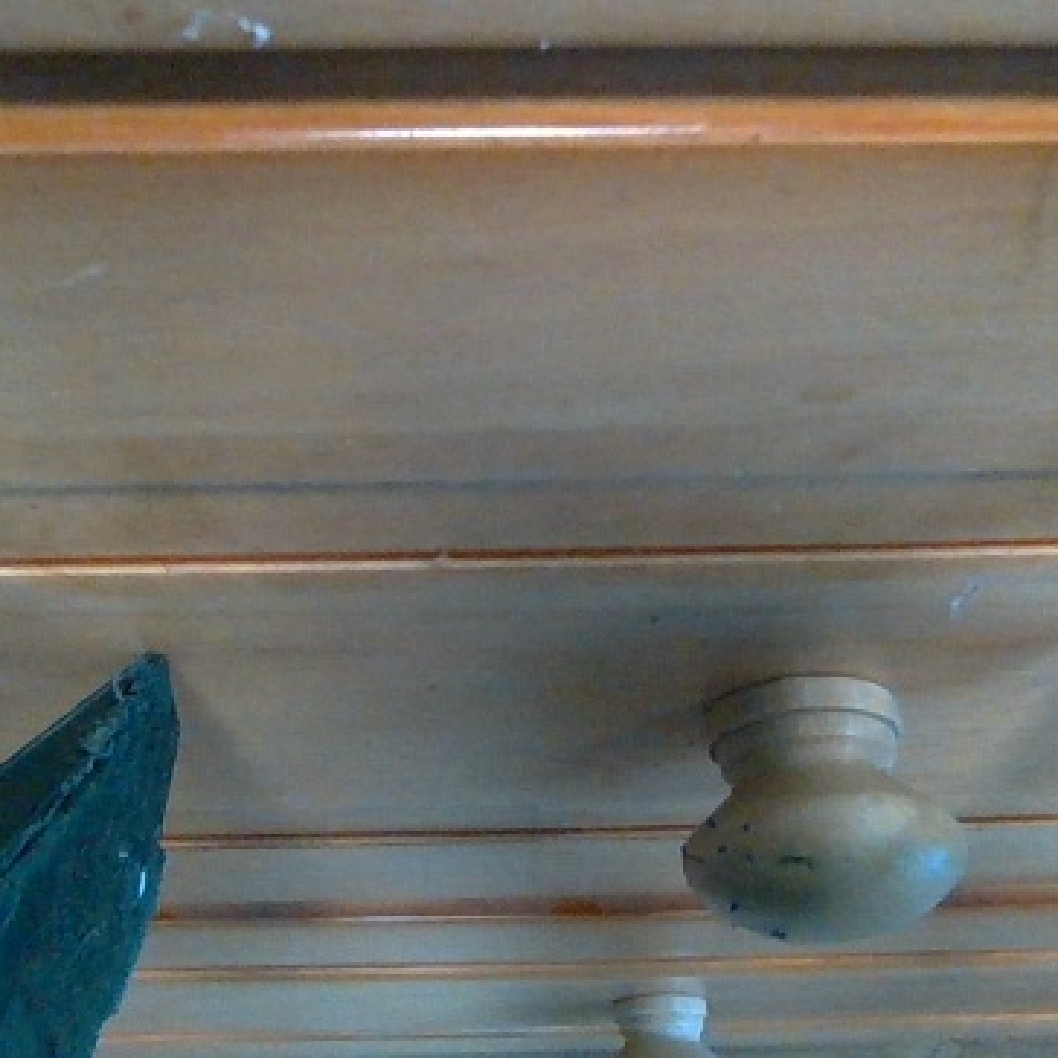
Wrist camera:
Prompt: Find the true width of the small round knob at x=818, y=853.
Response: 0.019m.

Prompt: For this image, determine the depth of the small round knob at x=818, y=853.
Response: 0.095m.

